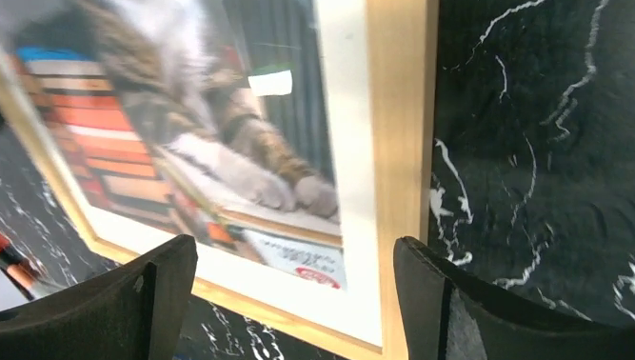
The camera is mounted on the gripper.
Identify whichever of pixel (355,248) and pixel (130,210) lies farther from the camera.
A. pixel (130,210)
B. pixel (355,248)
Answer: A
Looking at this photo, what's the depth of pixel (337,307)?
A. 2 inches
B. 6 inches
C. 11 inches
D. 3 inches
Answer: C
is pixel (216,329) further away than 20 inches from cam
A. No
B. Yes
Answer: A
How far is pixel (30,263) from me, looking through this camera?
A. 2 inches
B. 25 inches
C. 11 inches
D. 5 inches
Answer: B
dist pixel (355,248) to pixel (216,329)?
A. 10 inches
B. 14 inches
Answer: A
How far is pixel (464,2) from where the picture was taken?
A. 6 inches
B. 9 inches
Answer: A
